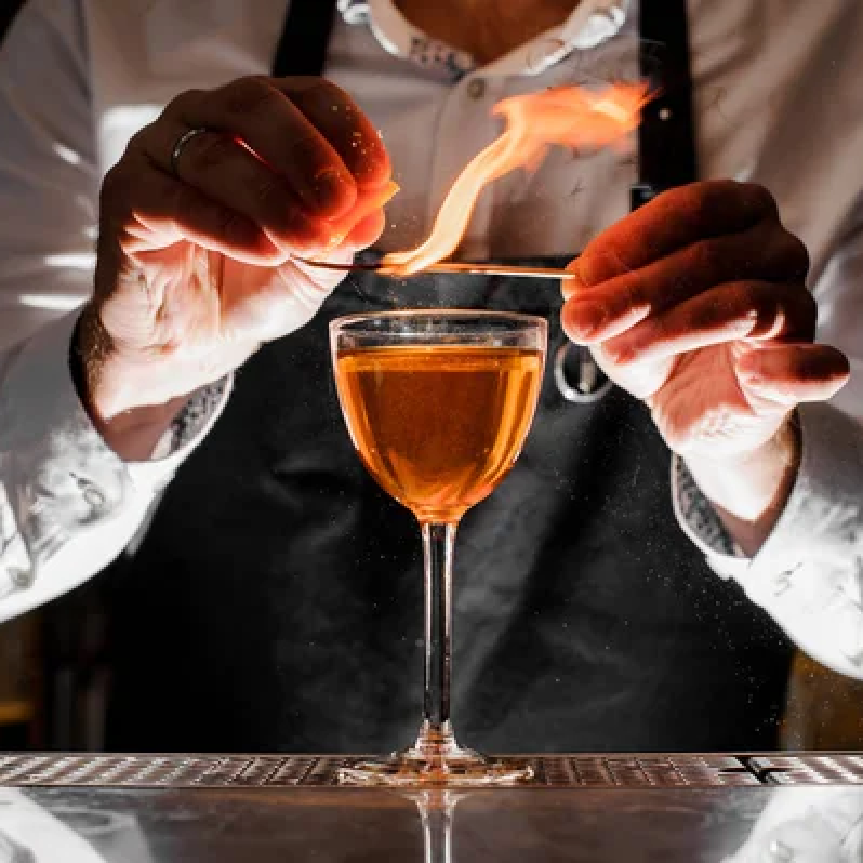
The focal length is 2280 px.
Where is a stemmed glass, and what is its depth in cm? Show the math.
Position in the image: (437, 470)
Endpoints: (437, 310), (437, 781)
Size in pixels = 781 - 310 = 471 px
True size ≈ 15.6 cm
Depth = focal length × true size / size in pixels = 2280 × 15.6 / 471 = 75.5 cm
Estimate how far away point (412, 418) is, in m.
0.753
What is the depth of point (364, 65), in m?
0.971
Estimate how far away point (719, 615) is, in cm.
91.7
